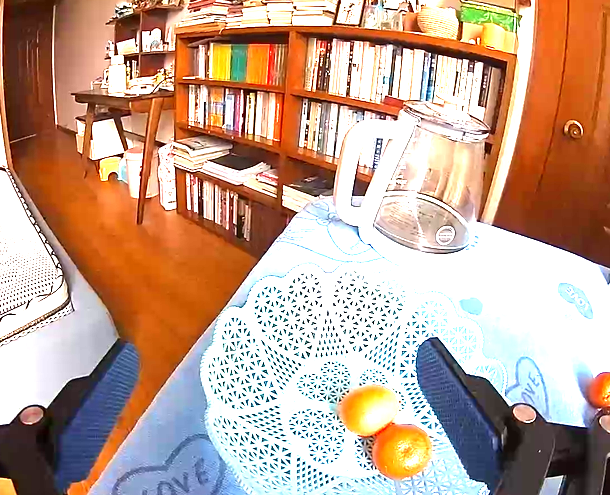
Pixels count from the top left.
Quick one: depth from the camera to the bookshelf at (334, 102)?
1254 mm.
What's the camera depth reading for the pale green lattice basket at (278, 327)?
260 mm.
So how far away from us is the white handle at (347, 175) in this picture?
383 mm.
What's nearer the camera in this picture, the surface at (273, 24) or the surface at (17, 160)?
The surface at (273, 24).
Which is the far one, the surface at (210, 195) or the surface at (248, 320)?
The surface at (210, 195).
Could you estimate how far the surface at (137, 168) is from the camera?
2089 mm.
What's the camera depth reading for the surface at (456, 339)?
258 mm.
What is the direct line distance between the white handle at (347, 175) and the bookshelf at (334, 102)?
995 mm.
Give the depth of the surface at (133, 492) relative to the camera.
152 mm.
